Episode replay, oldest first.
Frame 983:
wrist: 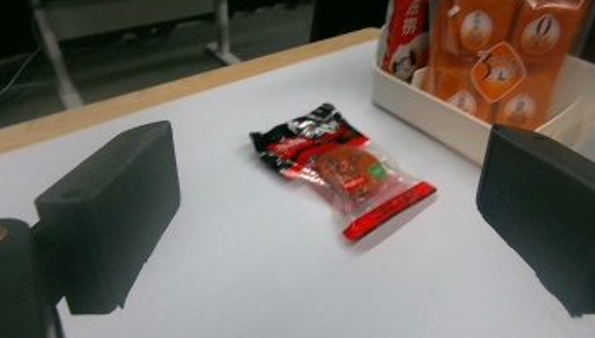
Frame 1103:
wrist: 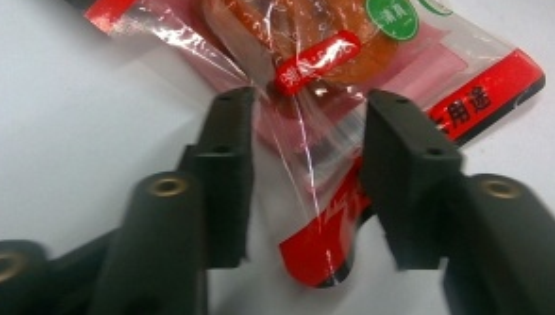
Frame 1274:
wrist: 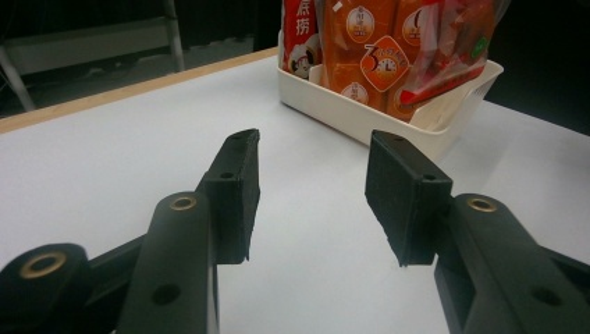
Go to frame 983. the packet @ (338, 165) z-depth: 33.2 centimeters.
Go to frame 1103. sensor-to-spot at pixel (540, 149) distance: 12.7 centimeters.
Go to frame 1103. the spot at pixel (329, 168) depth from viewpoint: 9.1 centimeters.
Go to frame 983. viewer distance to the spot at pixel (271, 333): 23.8 centimeters.
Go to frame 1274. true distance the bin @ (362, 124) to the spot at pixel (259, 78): 21.6 centimeters.
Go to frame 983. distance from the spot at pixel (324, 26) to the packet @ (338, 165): 138.0 centimeters.
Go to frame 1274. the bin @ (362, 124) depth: 32.8 centimeters.
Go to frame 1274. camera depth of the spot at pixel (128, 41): 157.4 centimeters.
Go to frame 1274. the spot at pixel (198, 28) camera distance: 229.6 centimeters.
